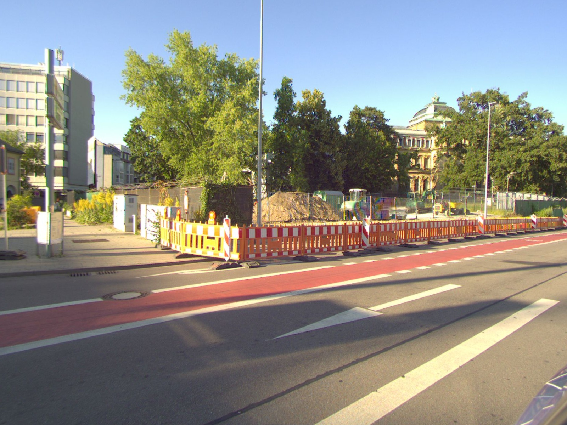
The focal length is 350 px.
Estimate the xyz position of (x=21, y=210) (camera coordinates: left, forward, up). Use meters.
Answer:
(16.67, 21.99, 0.14)

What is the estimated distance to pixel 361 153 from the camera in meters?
52.1

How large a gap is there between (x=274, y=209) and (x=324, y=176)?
28235mm

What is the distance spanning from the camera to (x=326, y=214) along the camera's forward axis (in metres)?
26.0

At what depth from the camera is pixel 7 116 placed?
67777 mm

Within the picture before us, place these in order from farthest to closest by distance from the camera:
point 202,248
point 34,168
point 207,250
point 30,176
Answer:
point 30,176, point 34,168, point 202,248, point 207,250

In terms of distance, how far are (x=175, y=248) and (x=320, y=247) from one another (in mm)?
4752

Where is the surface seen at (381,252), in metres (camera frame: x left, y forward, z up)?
(-3.57, 12.98, -1.40)

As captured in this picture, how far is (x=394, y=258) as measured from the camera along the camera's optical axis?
11333mm

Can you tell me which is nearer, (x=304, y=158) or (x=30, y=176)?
(x=304, y=158)

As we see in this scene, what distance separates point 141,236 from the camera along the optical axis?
49.5 ft

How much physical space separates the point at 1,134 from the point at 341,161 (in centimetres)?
5589

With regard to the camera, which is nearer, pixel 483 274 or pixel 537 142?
pixel 483 274

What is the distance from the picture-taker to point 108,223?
2160cm

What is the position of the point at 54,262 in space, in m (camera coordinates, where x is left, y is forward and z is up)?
(5.99, 9.08, -1.25)

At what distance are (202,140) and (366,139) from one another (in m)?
24.9

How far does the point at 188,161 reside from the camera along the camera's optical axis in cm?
4058

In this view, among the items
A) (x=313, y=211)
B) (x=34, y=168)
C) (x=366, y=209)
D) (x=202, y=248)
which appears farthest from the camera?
(x=34, y=168)

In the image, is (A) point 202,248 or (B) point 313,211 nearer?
(A) point 202,248

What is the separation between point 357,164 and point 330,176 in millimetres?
4441

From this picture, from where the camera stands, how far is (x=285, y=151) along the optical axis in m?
47.9

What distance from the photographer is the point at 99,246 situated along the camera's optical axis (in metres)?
12.1

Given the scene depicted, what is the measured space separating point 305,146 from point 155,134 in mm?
19275
